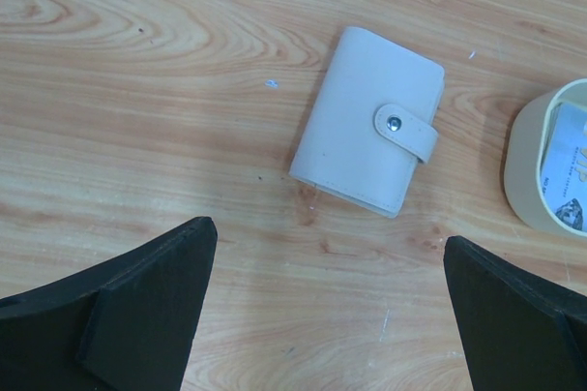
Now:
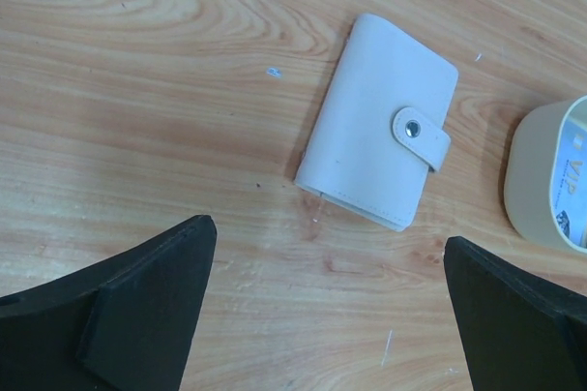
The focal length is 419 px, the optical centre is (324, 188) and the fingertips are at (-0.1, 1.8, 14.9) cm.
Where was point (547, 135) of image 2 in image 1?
[536, 122]
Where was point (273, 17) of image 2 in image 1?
[270, 39]
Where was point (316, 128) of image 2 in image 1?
[307, 127]
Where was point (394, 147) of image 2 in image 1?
[377, 140]
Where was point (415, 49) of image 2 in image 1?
[397, 53]
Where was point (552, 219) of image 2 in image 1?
[547, 207]
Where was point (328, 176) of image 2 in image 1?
[318, 168]
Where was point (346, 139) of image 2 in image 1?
[332, 135]
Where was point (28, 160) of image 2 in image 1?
[84, 161]
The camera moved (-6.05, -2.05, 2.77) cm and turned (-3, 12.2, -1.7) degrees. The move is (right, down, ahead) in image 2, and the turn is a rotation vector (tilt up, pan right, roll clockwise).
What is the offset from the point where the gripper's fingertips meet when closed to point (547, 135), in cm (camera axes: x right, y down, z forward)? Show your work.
Same point in image 1: (536, 122)
Lens distortion: small
Without the rotation = (536, 122) rotated by (3, -12.2, 1.7) degrees = (437, 110)
Shift in x = 437 - 547 = -110 px
Pixels from centre = 437 - 324 = 113 px
Depth = (focal length × move right - pixels from centre × move ahead) / shift = (419 × (-6.05) - 113 × 2.77) / (-110) = (-2534.95 - 313.01) / (-110) = -2847.96 / (-110) = 25.9 cm
Right of the camera ≈ 14.0 cm
Down from the camera ≈ -3.3 cm
Offset = (right, down, depth) - fingertips = (14.0, -3.3, 25.9) - (-0.1, 1.8, 14.9) = (14.1, -5.1, 11.0) cm
Is that point where the fingertips would close? no
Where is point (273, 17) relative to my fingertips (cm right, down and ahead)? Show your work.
Same point in image 1: (270, 39)
Lens distortion: small
Without the rotation = (270, 39) rotated by (3, -12.2, 1.7) degrees = (178, 2)
Shift in x = 178 - 273 = -95 px
Pixels from centre = 178 - 324 = -146 px
Depth = (focal length × move right - pixels from centre × move ahead) / shift = (419 × (-6.05) - (-146) × 2.77) / (-95) = (-2534.95 - (-404.42)) / (-95) = -2130.53 / (-95) = 22.4 cm
Right of the camera = (x - centre x) × depth / focal length = (273 - 324) × 22.4 / 419 = -2.7 cm
Down from the camera = (y - centre y) × depth / focal length = (17 - 188) × 22.4 / 419 = -9.1 cm
Offset = (right, down, depth) - fingertips = (-2.7, -9.1, 22.4) - (-0.1, 1.8, 14.9) = (-2.6, -10.9, 7.5) cm
Is that point where the fingertips would close? no
